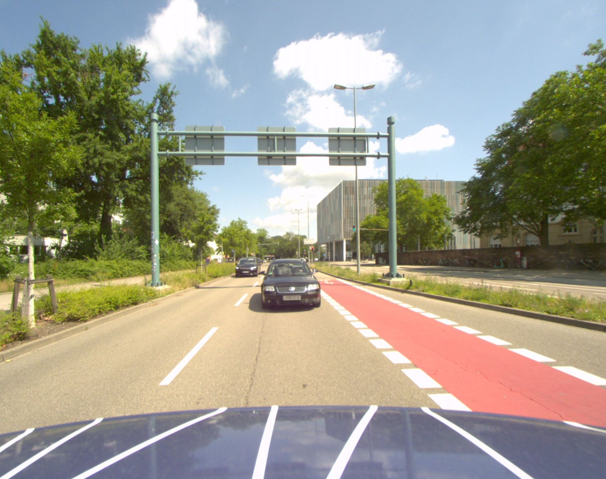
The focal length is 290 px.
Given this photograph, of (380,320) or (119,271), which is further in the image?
(119,271)

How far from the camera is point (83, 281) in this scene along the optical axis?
15.7 meters

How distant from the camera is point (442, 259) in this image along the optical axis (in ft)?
141

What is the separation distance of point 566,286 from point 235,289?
17.6m

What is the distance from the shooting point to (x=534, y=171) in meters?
26.0

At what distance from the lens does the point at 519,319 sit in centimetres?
699

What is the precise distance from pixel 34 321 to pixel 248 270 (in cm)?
1730

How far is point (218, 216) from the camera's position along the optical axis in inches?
1582

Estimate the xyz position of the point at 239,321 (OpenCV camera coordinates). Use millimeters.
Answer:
(-1705, 2165, 7465)

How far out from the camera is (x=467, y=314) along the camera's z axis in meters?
7.84

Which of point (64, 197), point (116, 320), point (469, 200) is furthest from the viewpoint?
point (469, 200)

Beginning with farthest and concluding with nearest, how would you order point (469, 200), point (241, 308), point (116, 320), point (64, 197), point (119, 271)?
point (469, 200) > point (119, 271) > point (241, 308) > point (116, 320) > point (64, 197)

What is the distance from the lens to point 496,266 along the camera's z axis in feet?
109

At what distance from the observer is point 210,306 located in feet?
32.0

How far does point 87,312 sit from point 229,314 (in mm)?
3615

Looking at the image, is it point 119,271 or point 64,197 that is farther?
point 119,271

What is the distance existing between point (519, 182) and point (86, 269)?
104 ft

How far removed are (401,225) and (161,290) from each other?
1747 inches

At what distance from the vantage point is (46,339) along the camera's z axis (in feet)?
17.7

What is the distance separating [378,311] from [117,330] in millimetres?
6922

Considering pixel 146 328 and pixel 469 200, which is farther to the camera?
pixel 469 200

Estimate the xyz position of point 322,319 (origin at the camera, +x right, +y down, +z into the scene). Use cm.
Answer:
(45, 210, 761)

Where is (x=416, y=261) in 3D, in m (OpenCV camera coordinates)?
(17.50, 3.68, 48.29)
